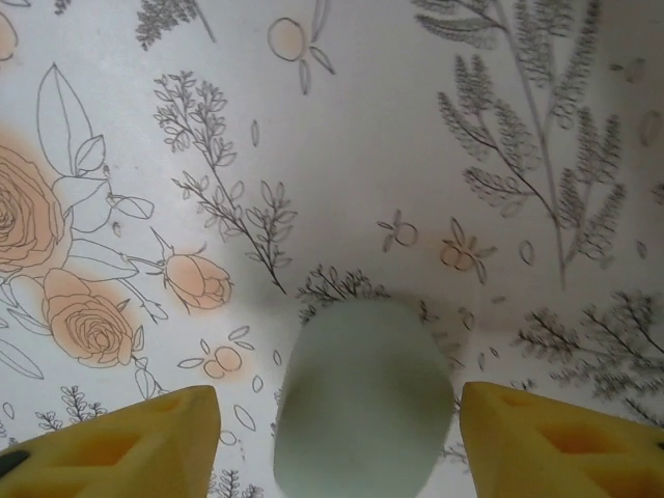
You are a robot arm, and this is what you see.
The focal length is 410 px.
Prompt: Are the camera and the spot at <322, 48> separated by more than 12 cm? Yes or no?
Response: no

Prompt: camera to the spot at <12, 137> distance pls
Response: 10.0 cm

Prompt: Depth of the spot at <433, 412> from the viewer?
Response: 9.1 cm

